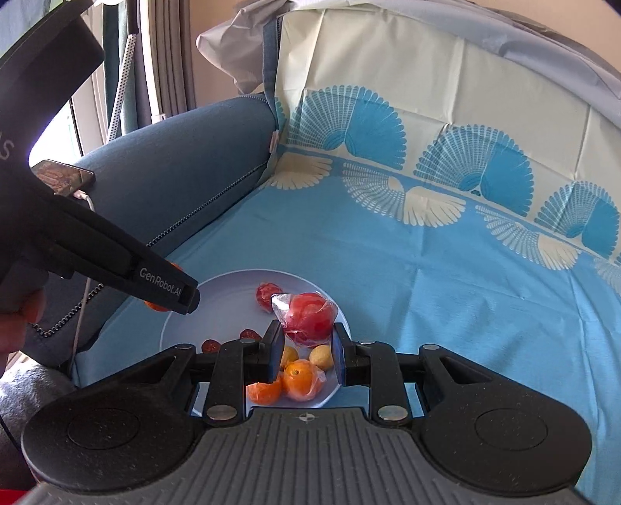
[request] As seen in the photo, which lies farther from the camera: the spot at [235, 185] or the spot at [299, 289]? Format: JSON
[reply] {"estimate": "spot at [235, 185]"}
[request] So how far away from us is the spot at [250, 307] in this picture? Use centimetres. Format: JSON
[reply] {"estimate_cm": 33.2}
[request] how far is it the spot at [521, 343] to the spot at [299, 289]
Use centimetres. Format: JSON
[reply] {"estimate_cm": 30.6}
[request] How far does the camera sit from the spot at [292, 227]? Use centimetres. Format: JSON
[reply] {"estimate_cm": 46.9}
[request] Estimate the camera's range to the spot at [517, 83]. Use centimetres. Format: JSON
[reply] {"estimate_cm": 38.8}
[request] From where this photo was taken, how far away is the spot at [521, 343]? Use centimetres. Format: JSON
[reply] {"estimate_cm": 29.7}
